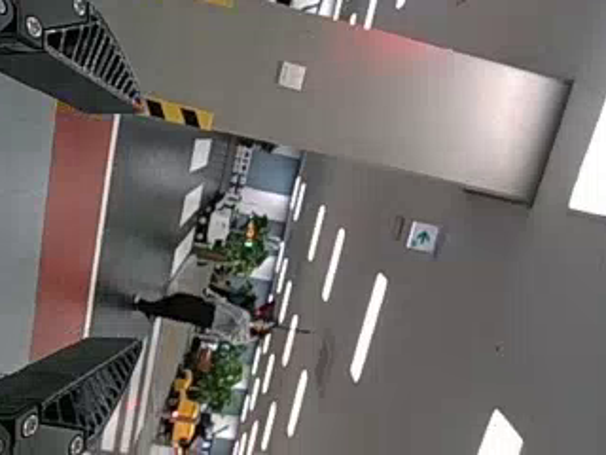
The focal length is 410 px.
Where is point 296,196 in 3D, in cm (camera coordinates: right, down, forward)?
(-15.0, -66.3, 869.7)

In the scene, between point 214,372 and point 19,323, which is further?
point 214,372

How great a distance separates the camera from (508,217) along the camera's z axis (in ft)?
8.436

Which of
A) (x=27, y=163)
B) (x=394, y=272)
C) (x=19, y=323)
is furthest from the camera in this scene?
(x=394, y=272)

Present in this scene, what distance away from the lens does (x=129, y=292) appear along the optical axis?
4001mm

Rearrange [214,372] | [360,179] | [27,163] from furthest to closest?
[214,372], [360,179], [27,163]

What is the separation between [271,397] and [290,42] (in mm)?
6496

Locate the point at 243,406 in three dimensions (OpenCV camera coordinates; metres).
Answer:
(-1.271, 3.796, 8.645)

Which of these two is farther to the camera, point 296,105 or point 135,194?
point 135,194

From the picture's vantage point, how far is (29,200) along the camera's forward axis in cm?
190.4

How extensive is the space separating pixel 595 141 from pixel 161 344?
5.642 meters

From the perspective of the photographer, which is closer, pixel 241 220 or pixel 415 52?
pixel 415 52

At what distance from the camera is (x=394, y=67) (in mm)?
2130

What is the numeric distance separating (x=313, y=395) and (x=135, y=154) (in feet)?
13.498

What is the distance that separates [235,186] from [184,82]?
6.474m

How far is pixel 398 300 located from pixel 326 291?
2411 mm

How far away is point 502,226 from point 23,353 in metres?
2.889

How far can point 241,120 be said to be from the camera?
6.905ft

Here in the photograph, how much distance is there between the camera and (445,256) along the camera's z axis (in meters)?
3.234

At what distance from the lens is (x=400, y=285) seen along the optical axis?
3963 mm

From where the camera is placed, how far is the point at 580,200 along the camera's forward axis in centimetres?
202.9

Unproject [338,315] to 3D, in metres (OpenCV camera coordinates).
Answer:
(0.481, 1.227, 5.734)

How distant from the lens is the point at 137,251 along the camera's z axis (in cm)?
392.4
